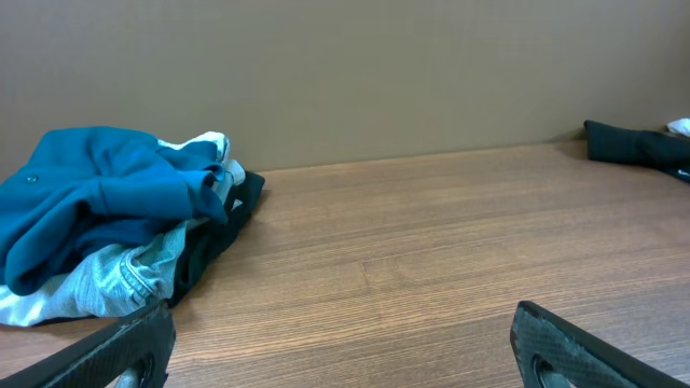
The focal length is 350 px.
How far should I advance the hand so its fingertips are level with the blue garment located at [101, 181] (metres)? Answer: 0.204
Left or right: which way must the jaws travel to line up with the blue garment located at [101, 181]? Answer: left
